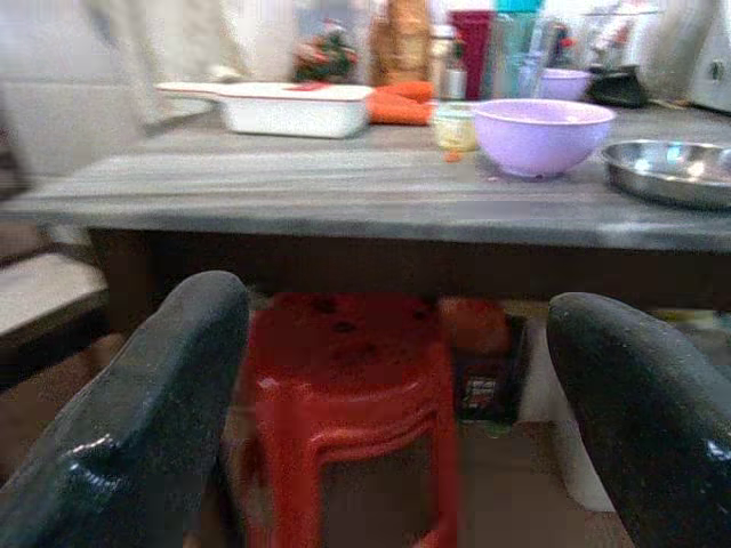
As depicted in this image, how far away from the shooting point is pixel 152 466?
2.36 inches

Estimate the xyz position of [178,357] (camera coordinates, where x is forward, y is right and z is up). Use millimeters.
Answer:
(67, -28, -12)

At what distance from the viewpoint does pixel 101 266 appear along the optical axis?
0.468 metres

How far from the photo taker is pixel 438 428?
672 mm

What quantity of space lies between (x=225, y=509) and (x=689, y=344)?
80.6 cm

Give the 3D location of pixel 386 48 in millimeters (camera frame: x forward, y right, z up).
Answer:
(842, 32, 410)

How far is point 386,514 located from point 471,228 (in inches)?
28.48

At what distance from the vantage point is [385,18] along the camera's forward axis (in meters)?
0.823

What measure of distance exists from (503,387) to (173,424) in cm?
108.5

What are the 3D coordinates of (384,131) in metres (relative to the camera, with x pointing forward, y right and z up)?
(0.658, 0.022, 0.201)

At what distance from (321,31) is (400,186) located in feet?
1.637

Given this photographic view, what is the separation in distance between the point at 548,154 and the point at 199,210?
0.320 m

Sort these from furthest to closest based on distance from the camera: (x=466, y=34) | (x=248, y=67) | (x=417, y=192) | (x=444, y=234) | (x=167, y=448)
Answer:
1. (x=248, y=67)
2. (x=466, y=34)
3. (x=417, y=192)
4. (x=444, y=234)
5. (x=167, y=448)

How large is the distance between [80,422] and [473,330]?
0.997 m

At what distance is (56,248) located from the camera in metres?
1.002

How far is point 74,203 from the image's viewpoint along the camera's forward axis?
0.415m

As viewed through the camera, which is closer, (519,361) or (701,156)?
(701,156)

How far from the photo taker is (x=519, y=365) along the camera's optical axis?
1034 mm

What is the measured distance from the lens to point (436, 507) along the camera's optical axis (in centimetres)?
75.4

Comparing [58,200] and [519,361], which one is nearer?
[58,200]

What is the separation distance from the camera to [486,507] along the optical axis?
0.909 metres

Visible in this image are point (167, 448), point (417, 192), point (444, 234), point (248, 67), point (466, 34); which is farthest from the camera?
point (248, 67)
